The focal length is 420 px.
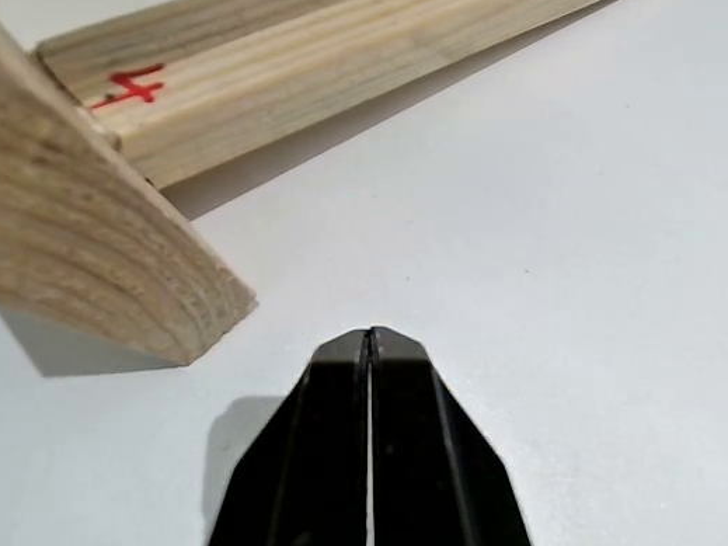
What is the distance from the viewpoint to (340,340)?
9.6 cm

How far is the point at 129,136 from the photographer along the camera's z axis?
103 millimetres

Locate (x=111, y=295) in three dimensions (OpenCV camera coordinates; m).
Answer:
(-0.051, 0.005, 0.087)

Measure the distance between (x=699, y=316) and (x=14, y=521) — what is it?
186 millimetres

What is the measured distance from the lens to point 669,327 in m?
0.118

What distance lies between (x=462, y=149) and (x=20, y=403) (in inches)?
5.89

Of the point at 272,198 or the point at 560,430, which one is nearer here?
the point at 560,430

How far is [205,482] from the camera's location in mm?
101

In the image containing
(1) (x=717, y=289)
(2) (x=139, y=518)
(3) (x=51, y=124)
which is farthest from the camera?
(1) (x=717, y=289)

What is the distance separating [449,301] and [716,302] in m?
0.077

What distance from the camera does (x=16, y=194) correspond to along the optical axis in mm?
62

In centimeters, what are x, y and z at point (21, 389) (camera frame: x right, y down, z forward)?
(-9.1, 3.1, 11.2)

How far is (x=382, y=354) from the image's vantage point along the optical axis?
8.2 cm

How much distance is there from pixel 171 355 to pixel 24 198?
0.184ft

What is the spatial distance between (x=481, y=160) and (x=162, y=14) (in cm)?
11.0

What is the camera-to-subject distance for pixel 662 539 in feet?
0.303

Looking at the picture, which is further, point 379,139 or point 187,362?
point 379,139

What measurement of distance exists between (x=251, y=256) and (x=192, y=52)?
57 millimetres

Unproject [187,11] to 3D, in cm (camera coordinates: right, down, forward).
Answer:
(-5.5, -8.0, 14.1)

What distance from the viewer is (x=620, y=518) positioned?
0.095 metres

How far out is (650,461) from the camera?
10.1cm

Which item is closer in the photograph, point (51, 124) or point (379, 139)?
point (51, 124)

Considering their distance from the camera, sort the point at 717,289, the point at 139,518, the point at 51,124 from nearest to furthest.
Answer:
the point at 51,124, the point at 139,518, the point at 717,289
